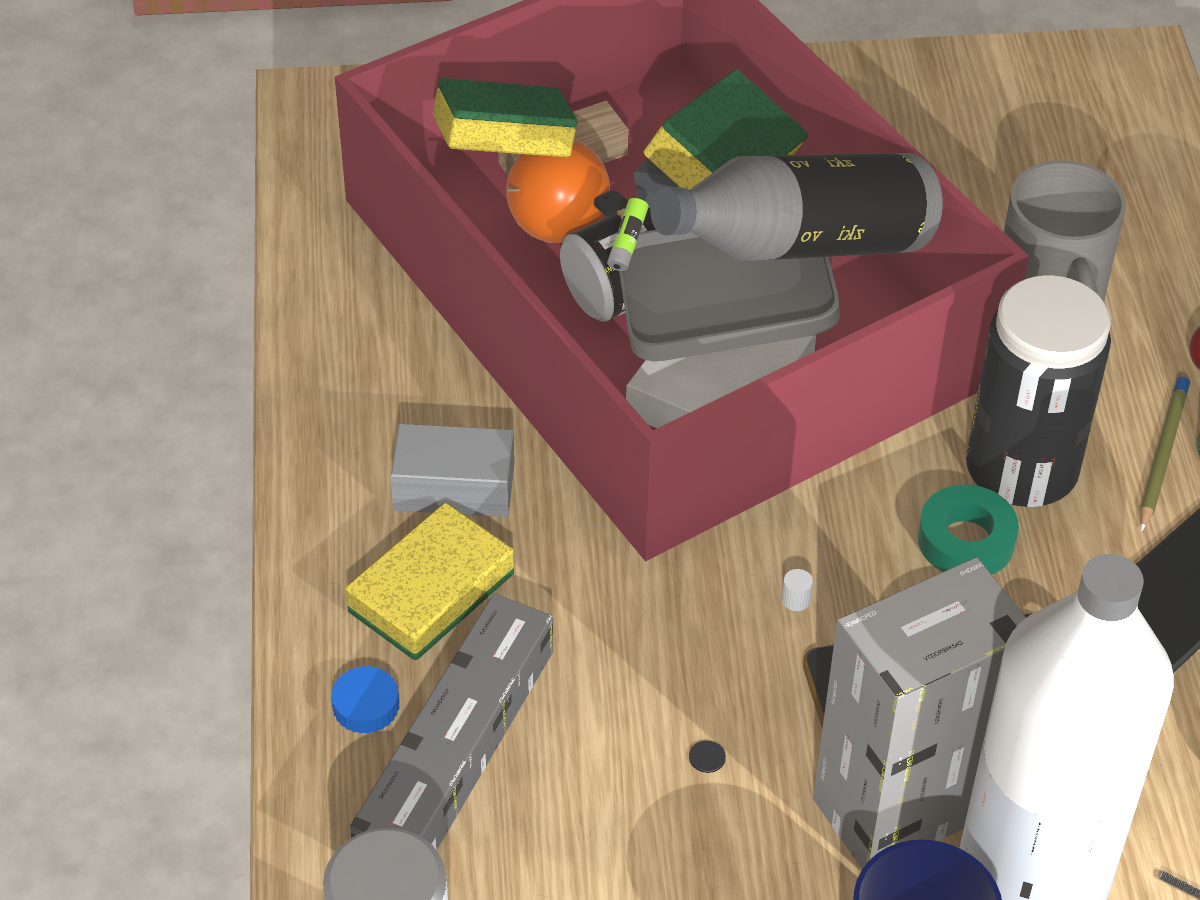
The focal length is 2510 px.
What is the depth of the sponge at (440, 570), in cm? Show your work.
Physical size ≈ 9.8 cm
Edges: (373, 630), (486, 530)
Size in the image = √((486 − 373)² + (630 − 530)²) = 151 px
Distance = focal length × physical size ÷ size in the image = 2510 × 9.8 ÷ 151 = 162.9 cm
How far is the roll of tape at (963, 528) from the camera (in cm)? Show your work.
Physical size ≈ 6.4 cm
Edges: (919, 526), (1017, 532)
Size in the image = √((1017 − 919)² + (532 − 526)²) = 98 px
Distance = focal length × physical size ÷ size in the image = 2510 × 6.4 ÷ 98 = 163.9 cm
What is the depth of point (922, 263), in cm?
176.4
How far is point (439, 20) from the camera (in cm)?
311.0
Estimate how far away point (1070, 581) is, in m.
1.631
